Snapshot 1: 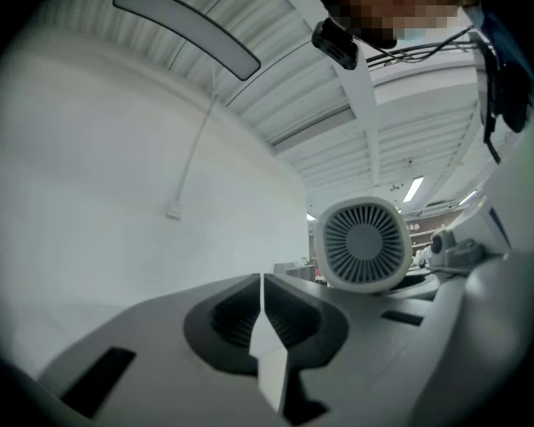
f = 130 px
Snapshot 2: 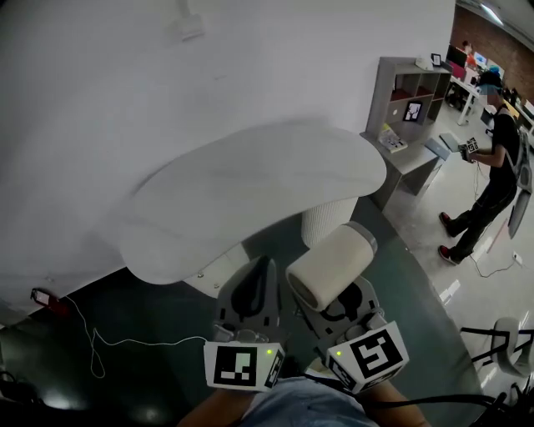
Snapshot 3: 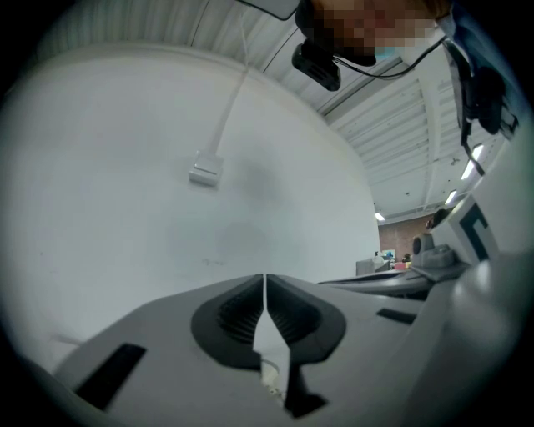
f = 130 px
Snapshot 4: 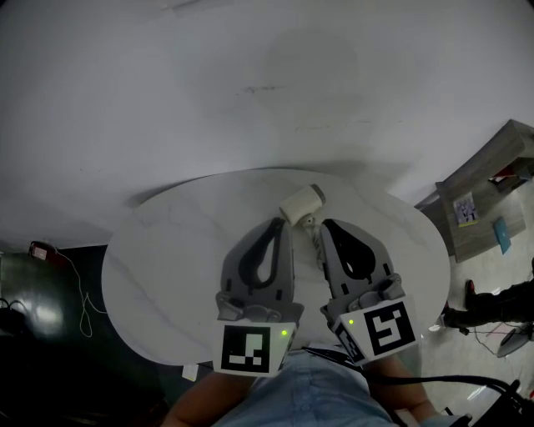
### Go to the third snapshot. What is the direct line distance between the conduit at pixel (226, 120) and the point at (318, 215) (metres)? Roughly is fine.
approx. 0.6 metres

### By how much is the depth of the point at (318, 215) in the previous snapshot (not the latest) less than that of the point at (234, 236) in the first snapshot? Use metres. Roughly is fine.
0.4 metres

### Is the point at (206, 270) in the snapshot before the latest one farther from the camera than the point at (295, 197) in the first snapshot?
no

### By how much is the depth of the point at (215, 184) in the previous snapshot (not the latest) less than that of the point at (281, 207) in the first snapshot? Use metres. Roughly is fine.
1.3 metres

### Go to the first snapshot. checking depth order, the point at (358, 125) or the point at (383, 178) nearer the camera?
the point at (358, 125)

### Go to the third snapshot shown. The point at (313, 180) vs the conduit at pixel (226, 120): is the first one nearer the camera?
no

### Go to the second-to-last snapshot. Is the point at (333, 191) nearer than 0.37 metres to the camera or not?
no

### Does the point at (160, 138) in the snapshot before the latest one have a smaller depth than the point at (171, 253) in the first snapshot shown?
yes

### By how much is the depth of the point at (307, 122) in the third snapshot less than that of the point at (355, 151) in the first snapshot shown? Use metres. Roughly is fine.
0.9 metres

